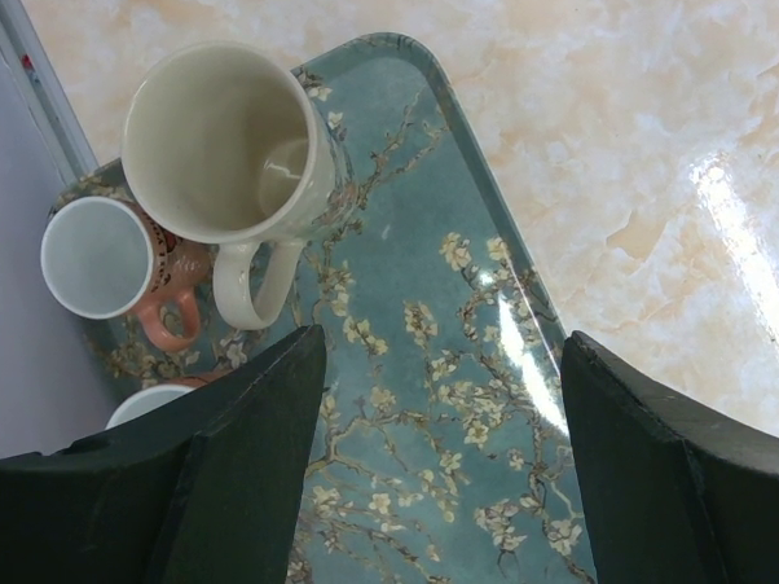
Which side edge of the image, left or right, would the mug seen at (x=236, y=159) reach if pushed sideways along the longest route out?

right

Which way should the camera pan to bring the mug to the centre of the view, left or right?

left

